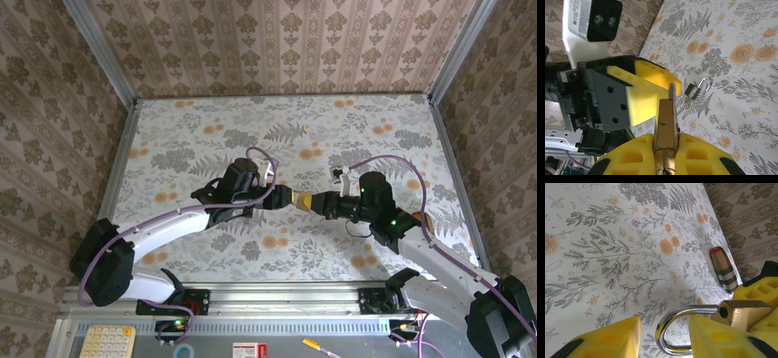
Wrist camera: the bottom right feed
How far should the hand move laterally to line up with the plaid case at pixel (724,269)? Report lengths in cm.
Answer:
Right 18.7 centimetres.
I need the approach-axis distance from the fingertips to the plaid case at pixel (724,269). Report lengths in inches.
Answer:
12.8 inches.
